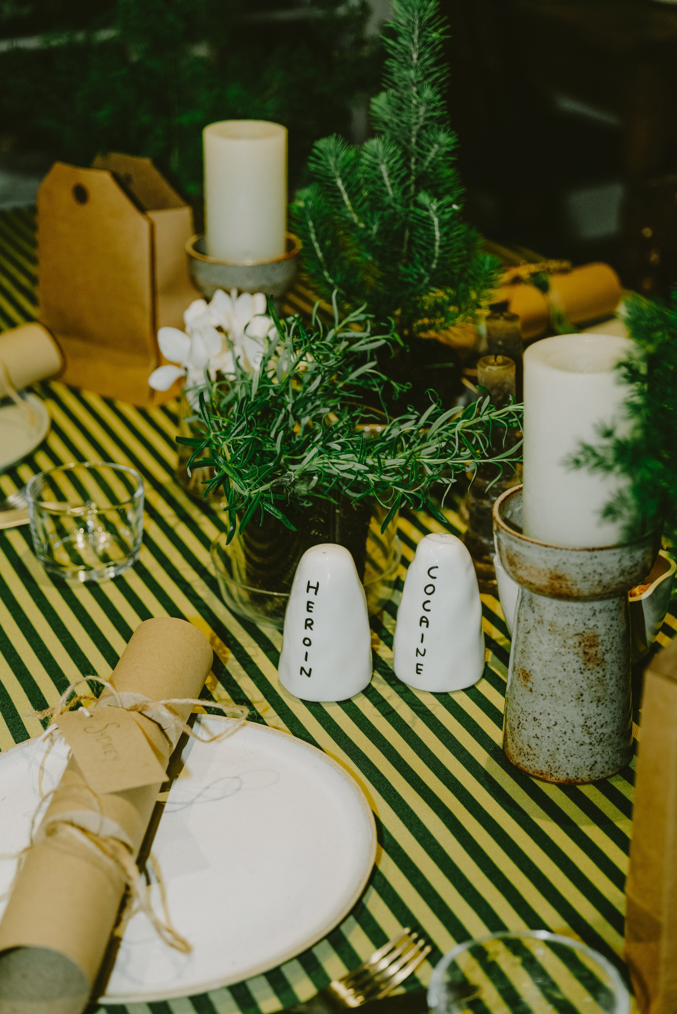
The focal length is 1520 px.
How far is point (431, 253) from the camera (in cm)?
116.6
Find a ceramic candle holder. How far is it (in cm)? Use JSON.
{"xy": [568, 651], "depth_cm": 88.6}
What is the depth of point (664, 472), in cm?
80.5
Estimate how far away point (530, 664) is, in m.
0.900
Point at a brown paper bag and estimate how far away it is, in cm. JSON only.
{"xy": [113, 272], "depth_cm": 134.3}
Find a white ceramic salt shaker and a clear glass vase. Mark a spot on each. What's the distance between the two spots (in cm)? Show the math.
White ceramic salt shaker: pixel (326, 628), depth ≈ 95.6 cm
Clear glass vase: pixel (284, 548), depth ≈ 101.9 cm
Offset in the image plane ≈ 5.6 cm
Depth offset = 101.9 - 95.6 = 6.3 cm
Total distance = √(offset in the image plane² + depth offset²) = √(5.6² + 6.3²) = 8.4 cm
